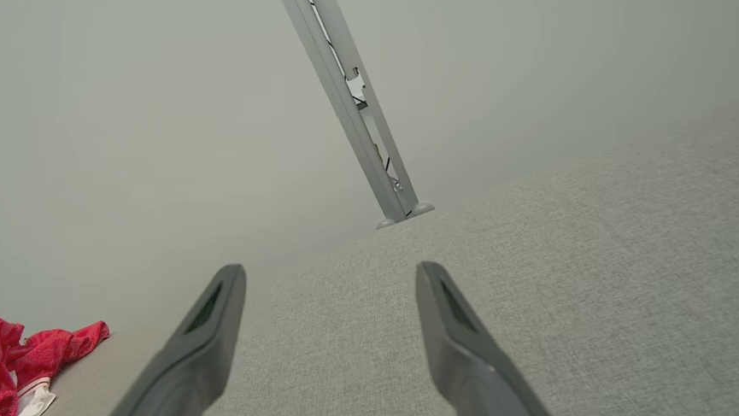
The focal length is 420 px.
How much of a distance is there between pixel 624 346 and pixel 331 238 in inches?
24.05

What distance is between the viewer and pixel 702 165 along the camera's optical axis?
0.346 metres

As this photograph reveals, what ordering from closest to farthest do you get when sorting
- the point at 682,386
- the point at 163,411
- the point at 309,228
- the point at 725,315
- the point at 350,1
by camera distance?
the point at 163,411 < the point at 682,386 < the point at 725,315 < the point at 350,1 < the point at 309,228

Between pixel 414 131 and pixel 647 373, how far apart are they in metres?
0.561

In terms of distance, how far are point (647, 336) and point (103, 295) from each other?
0.973 m

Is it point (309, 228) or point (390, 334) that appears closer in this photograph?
point (390, 334)

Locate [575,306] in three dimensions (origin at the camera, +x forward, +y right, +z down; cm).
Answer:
(26.4, 12.4, 6.0)

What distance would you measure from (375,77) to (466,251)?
417mm

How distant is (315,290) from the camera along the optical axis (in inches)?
16.01

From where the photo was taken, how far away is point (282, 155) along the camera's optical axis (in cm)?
73.5

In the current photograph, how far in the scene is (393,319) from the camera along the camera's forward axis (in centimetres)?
31.4

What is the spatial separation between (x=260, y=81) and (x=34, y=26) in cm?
37.4

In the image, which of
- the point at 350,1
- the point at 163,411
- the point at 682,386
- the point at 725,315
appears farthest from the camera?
the point at 350,1

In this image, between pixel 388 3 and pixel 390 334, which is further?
pixel 388 3

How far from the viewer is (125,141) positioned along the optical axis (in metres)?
0.717

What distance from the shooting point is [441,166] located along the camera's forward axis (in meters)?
0.754

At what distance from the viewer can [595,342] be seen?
0.237 m

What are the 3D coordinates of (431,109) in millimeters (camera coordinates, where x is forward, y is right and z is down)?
(712, 97, -159)

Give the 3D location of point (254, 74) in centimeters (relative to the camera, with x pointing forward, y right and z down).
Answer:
(67.8, -18.7, -21.4)

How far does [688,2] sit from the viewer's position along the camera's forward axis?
2.098 feet

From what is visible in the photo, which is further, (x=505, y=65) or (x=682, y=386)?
(x=505, y=65)

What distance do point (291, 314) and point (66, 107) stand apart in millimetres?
616

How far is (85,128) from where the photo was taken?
2.316 ft
